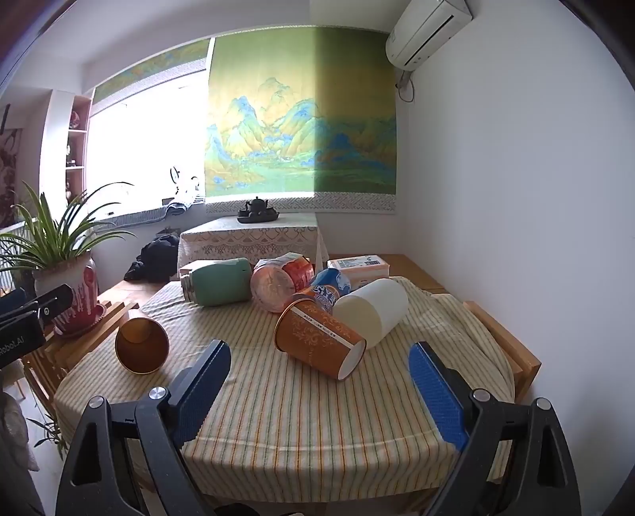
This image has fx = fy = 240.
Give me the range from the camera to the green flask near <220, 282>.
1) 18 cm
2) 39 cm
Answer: 2) 39 cm
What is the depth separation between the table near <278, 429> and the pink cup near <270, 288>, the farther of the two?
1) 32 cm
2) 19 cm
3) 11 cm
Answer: 2) 19 cm
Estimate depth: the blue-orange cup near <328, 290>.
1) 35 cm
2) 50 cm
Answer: 1) 35 cm
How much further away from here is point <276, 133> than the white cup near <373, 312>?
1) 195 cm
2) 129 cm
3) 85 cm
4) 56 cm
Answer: 2) 129 cm
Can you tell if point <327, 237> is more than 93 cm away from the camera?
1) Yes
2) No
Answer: 1) Yes
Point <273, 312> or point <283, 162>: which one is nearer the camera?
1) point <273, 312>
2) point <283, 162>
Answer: 1) point <273, 312>
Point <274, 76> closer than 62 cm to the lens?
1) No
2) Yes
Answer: 1) No
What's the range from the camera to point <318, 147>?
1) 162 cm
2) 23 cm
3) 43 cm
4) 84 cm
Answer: 1) 162 cm
